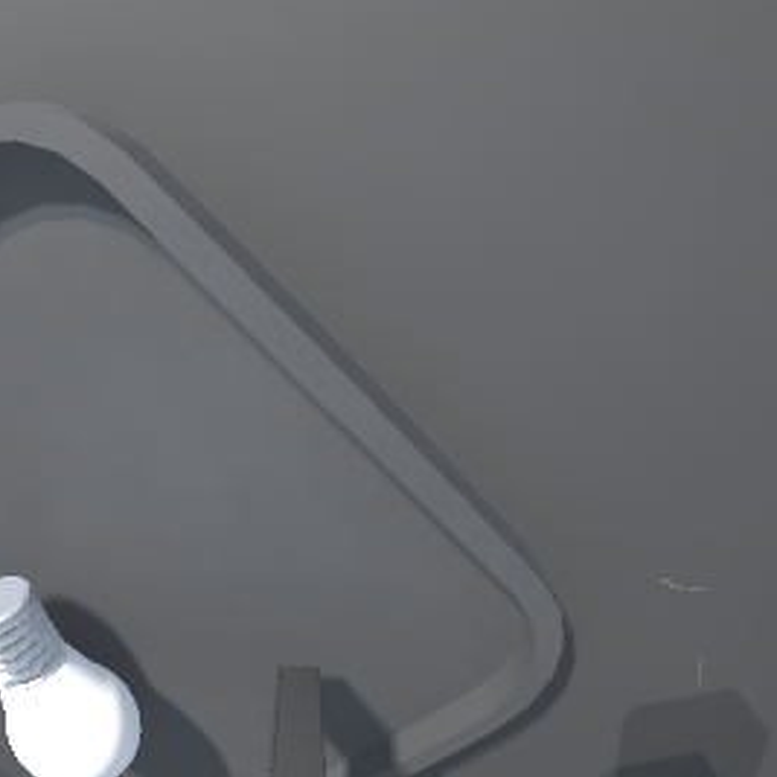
**Question:** right of the claw: the surface at (205, 170)? Reply YES or NO.
**Answer:** YES

**Question:** Given the gripper's current pointing direction, how far ahead of the fingertips is the tray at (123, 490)?
**Answer:** Something like 0.6 cm.

**Question:** What is the lateral distance, with direction, from the gripper tips to the bulb?
**Answer:** About 0.8 cm left.

**Question:** Estimate the left/right move needed to align the gripper with the tray.
**Answer:** Should be 0.8 cm right.

